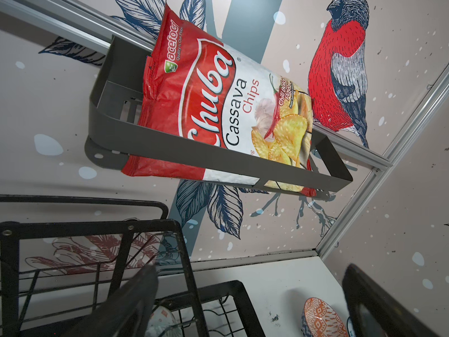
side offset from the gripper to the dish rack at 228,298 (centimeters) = left 4
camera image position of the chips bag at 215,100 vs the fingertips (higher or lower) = higher
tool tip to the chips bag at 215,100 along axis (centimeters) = 18
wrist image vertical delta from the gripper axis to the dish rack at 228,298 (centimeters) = down 37
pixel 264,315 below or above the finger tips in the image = below
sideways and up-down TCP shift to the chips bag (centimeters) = left 4, then up 5
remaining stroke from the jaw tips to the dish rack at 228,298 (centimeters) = 20
